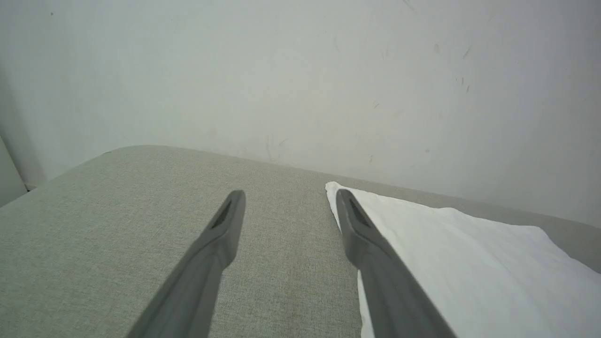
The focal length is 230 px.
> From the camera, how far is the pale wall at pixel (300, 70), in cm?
48.8 centimeters
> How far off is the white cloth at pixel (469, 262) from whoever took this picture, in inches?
10.4 inches
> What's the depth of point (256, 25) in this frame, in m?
0.450 meters
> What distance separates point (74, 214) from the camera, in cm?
25.6 centimeters
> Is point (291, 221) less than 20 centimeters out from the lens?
No
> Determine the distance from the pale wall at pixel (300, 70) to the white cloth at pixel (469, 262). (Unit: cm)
43.1 centimeters
